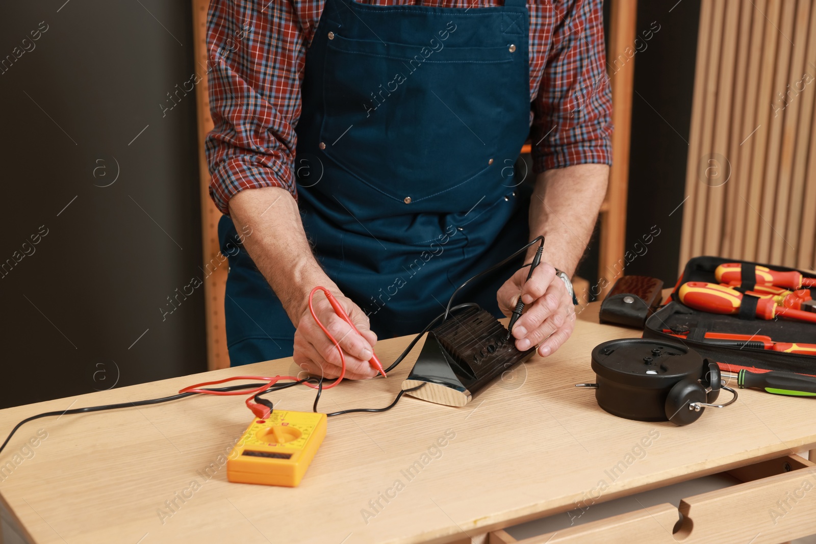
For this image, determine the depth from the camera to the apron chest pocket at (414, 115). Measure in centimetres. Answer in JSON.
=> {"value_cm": 127.8}
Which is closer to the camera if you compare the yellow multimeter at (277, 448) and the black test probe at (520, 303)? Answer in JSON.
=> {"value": "yellow multimeter"}
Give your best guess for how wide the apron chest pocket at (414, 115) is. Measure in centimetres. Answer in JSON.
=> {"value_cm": 23.3}
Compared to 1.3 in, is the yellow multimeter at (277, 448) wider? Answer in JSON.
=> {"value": true}
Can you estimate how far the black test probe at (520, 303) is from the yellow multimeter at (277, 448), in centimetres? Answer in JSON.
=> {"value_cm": 34.8}
